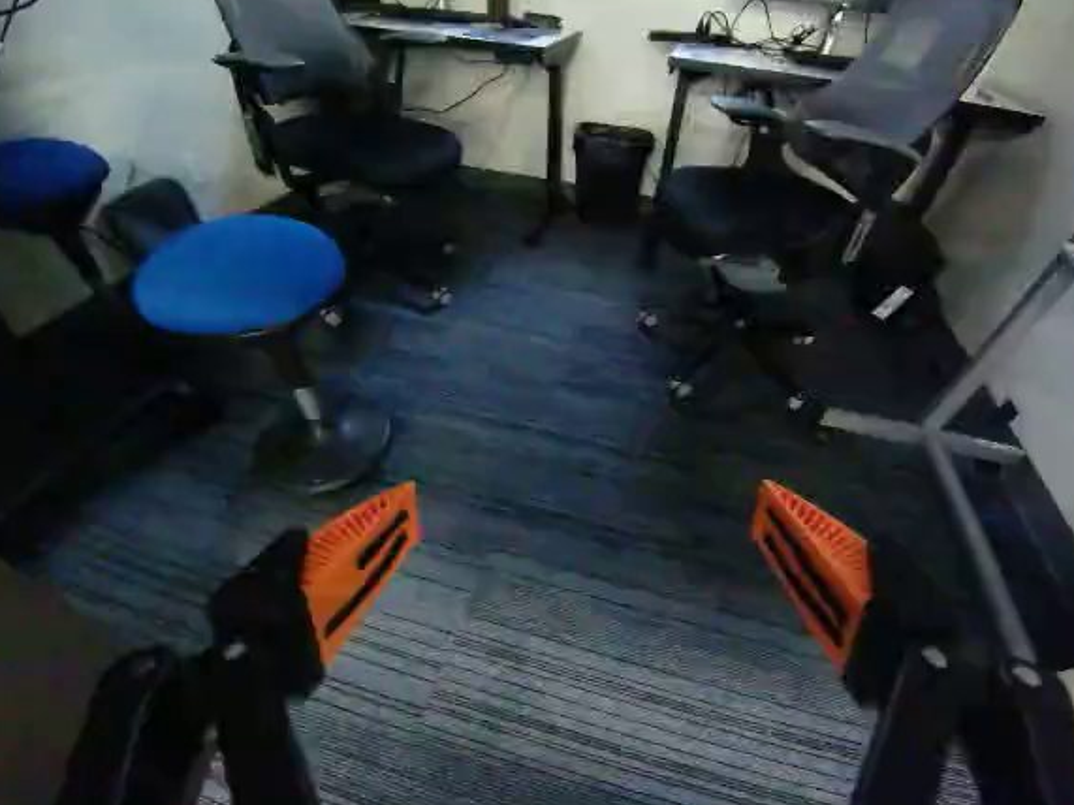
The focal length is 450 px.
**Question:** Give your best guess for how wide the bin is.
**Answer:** About 1.0 feet

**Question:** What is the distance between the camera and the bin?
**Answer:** About 6.9 feet

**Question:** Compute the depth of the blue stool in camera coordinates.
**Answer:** About 2.5 feet

